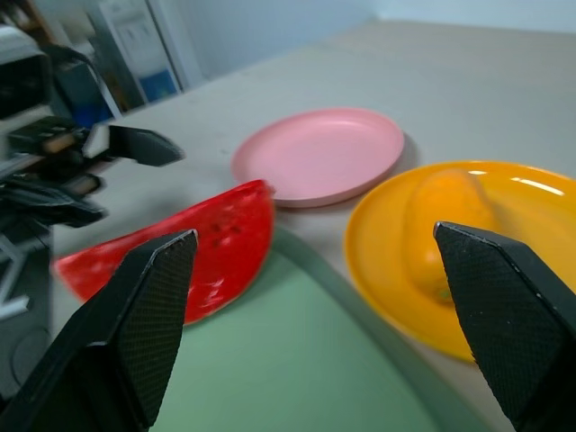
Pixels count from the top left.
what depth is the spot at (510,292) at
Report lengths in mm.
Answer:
70 millimetres or so.
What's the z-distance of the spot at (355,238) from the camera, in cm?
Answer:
About 27.7 centimetres.
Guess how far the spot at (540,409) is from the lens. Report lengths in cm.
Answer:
I'd estimate 6.3 centimetres.
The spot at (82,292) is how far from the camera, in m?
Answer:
The depth is 0.234 metres.
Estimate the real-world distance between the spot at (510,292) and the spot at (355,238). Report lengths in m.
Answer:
~0.207 metres
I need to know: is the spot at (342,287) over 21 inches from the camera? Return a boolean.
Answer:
False
